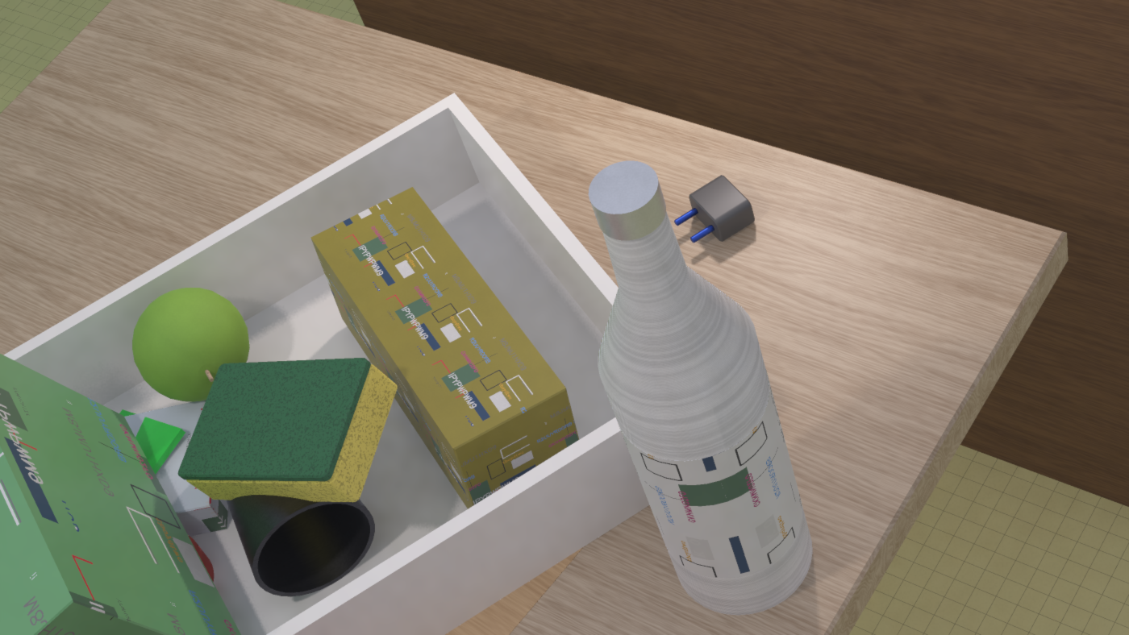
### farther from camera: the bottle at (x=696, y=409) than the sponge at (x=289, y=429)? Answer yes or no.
No.

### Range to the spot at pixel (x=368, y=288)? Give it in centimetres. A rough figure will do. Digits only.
104

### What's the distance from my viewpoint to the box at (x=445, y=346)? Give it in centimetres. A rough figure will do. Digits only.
100

